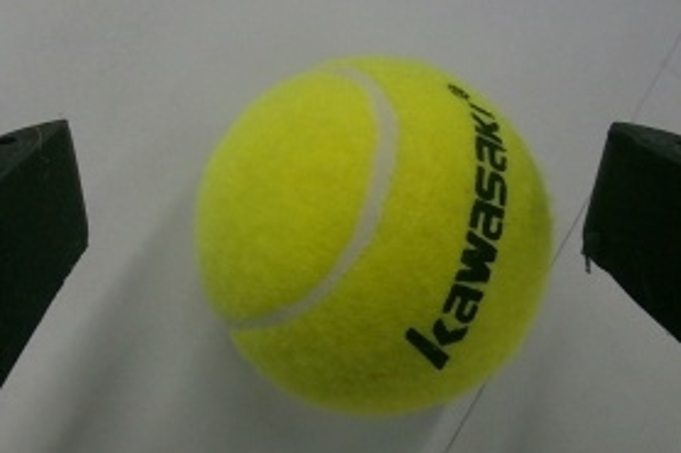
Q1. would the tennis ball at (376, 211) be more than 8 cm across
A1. no

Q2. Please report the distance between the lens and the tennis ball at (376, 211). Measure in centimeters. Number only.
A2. 7.2

